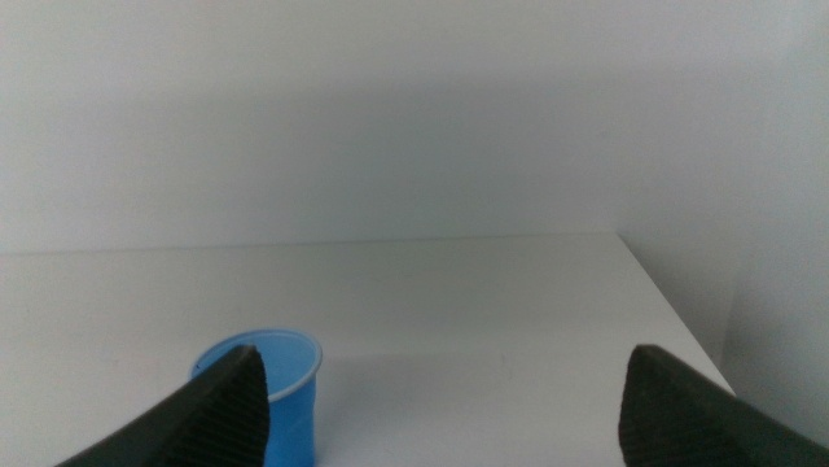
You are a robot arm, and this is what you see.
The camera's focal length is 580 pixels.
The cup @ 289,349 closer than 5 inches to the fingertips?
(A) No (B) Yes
A
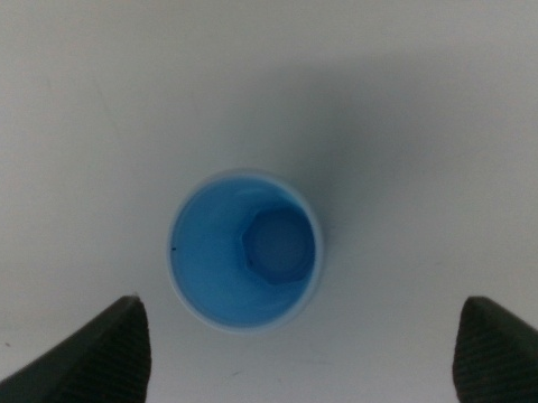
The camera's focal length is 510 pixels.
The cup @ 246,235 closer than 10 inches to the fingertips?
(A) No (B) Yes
B
